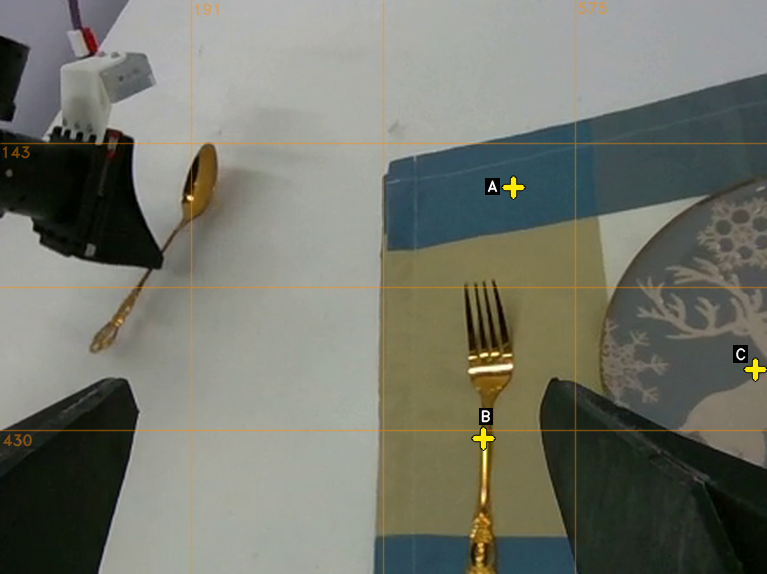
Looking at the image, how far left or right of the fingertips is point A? The lateral offset of point A from the gripper fingertips is 12.1 cm right.
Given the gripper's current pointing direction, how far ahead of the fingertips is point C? For the fingertips to be even with point C, the arm must advance 11.7 cm.
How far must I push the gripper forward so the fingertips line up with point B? The fingertips would draw even with point B after a forward move of 11.7 cm.
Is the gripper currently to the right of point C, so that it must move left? no
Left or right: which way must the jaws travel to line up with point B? To grasp point B, the jaws have to slide right.
